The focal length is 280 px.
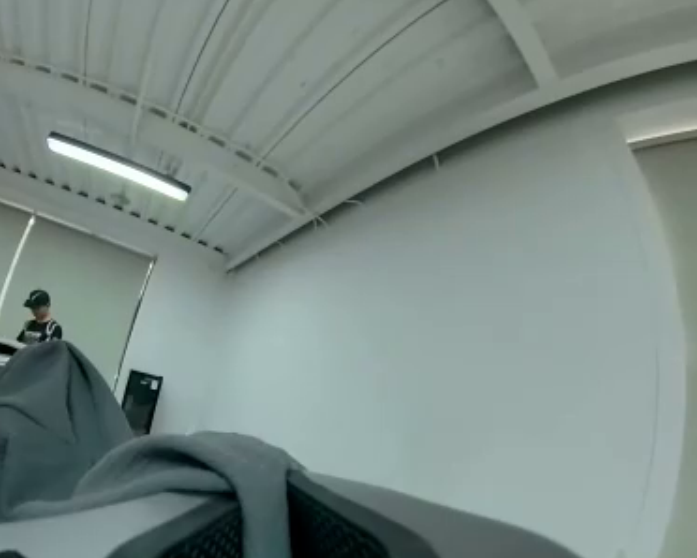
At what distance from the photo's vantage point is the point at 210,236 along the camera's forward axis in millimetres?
3328

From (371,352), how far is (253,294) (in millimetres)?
1838

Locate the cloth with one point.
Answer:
[266, 523]

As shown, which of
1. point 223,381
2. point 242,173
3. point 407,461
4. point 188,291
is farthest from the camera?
point 188,291

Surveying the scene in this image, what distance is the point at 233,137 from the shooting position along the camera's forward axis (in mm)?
1898

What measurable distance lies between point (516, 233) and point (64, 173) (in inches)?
157.13

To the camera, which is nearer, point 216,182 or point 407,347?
point 407,347

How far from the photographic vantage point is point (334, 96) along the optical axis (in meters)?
1.591

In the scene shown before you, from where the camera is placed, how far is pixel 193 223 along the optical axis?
306.9 centimetres

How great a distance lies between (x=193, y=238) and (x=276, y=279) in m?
1.621

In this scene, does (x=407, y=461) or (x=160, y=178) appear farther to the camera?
(x=160, y=178)

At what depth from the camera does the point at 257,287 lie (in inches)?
115.65

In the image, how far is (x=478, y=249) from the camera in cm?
132.7

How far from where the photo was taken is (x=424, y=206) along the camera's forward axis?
1.679m

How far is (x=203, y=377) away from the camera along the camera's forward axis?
10.268 ft

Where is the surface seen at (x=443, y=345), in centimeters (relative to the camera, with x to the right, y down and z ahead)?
(43.8, 29.0, 126.3)

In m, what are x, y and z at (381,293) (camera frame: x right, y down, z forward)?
(0.191, 0.079, 1.663)

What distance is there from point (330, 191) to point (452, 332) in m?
1.388
